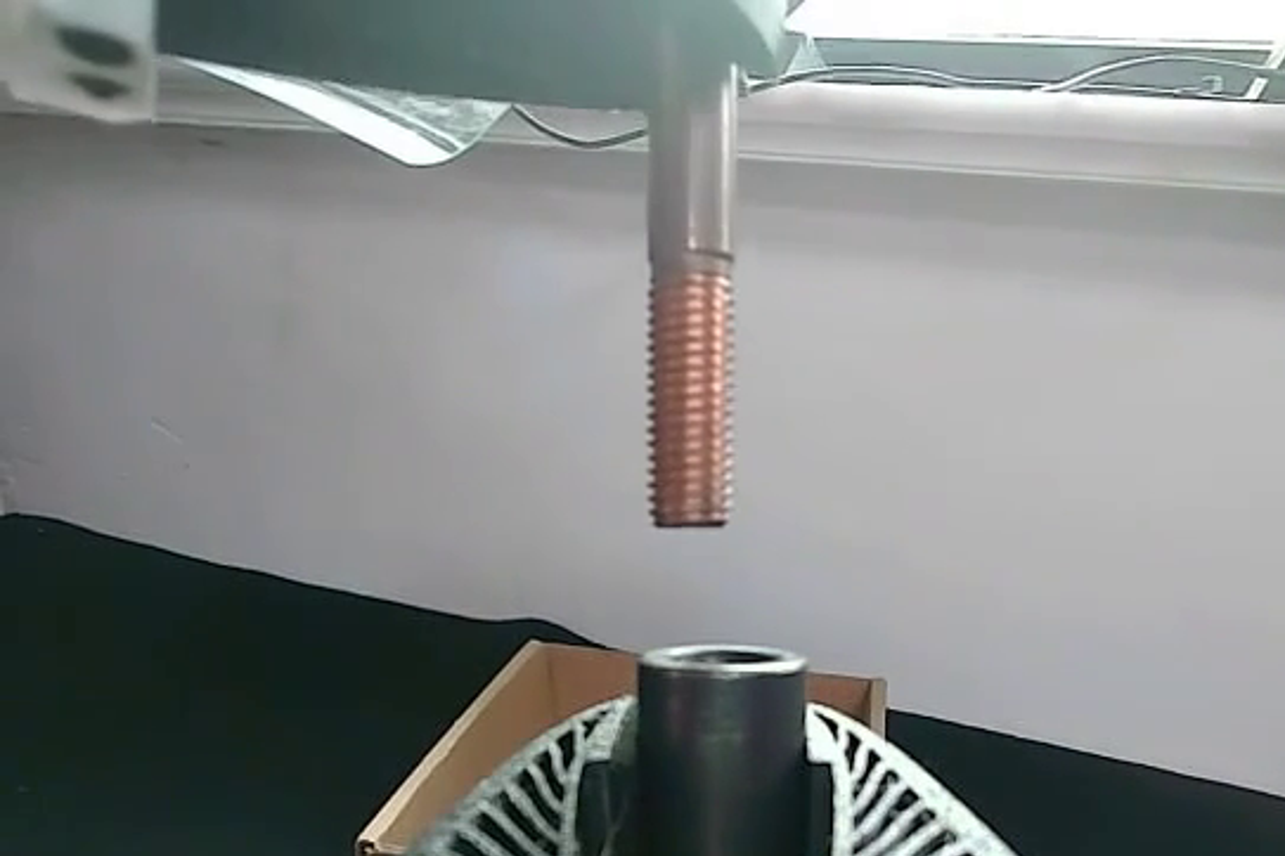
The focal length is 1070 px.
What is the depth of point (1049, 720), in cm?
49.3
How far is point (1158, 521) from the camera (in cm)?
45.2
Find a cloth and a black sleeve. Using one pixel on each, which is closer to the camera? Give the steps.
Cloth: pixel (214, 757), depth ≈ 47.7 cm
Black sleeve: pixel (718, 814), depth ≈ 12.3 cm
Comparison: 12.3 < 47.7
Closer: black sleeve
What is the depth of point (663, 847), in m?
0.125
